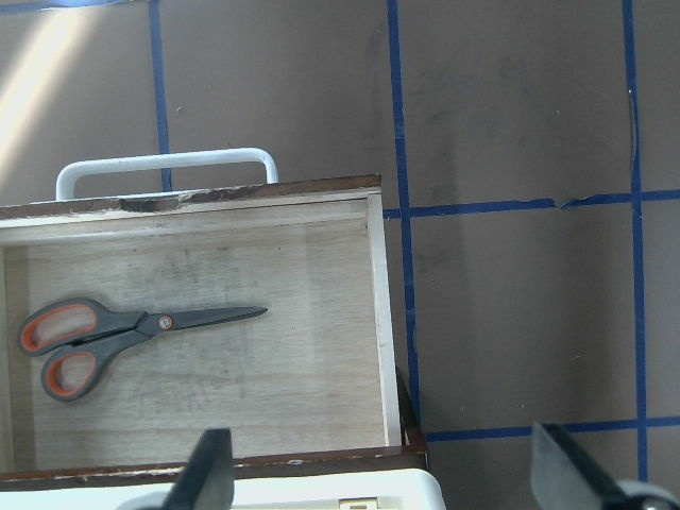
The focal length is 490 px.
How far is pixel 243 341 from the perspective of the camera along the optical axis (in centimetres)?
39.1

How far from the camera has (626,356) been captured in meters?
0.51

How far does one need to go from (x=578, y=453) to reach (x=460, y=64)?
1.453ft

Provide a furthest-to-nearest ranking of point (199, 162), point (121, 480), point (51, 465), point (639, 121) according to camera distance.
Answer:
1. point (639, 121)
2. point (51, 465)
3. point (199, 162)
4. point (121, 480)

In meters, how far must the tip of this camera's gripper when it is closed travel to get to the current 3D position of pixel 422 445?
0.18

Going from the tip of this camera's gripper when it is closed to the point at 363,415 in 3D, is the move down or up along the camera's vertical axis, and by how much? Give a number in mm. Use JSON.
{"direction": "down", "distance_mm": 67}

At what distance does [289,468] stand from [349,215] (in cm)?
18.0

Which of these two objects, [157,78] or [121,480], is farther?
[157,78]

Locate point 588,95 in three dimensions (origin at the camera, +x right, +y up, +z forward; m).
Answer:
(0.246, 0.162, 0.491)

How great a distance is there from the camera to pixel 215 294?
1.292ft

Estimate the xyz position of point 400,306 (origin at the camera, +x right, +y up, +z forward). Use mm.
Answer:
(60, -51, 508)

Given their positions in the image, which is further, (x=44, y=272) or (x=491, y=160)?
(x=491, y=160)

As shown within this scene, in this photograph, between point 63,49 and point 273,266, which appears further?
point 63,49

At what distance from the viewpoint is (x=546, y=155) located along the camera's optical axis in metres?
0.49

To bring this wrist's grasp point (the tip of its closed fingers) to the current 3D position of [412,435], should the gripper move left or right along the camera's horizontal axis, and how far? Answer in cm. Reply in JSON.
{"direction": "right", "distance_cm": 3.7}

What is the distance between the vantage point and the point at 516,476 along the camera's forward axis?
0.52m

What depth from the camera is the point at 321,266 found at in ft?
1.28

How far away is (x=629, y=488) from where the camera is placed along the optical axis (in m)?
0.51

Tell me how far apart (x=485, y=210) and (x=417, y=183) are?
7.4cm

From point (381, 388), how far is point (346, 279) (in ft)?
0.28

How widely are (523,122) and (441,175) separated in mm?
97

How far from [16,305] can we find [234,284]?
0.582ft

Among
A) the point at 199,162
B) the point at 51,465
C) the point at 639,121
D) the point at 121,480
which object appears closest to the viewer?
the point at 121,480

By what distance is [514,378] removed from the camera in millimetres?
510

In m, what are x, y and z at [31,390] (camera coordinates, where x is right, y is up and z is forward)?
(-0.248, -0.107, 0.393)

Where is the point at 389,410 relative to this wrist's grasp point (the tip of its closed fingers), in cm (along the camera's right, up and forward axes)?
(2.2, -5.2, 19.3)

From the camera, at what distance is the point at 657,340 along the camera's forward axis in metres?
0.51
